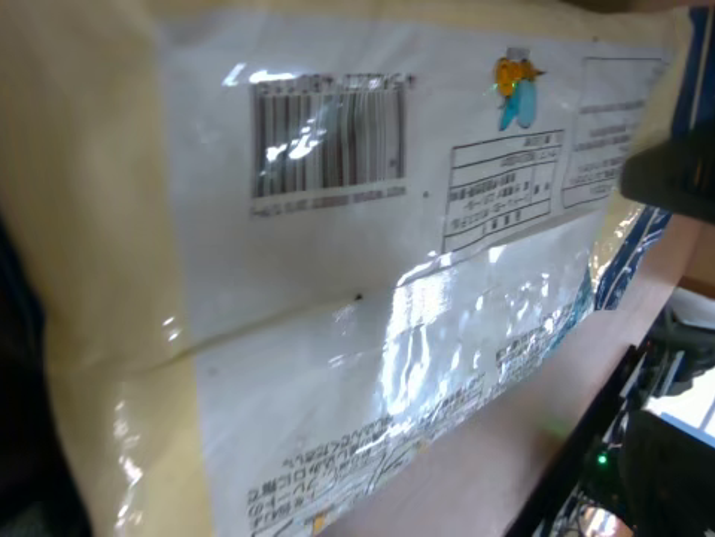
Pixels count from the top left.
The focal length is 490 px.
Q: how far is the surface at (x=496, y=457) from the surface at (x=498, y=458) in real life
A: 6 millimeters
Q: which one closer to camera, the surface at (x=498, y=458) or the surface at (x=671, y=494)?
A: the surface at (x=671, y=494)
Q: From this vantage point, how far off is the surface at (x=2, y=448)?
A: 78 millimeters
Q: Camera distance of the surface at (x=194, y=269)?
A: 85 millimeters
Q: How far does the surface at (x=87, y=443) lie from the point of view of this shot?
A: 81 millimeters
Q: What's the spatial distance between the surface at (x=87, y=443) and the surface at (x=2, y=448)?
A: 12 millimeters
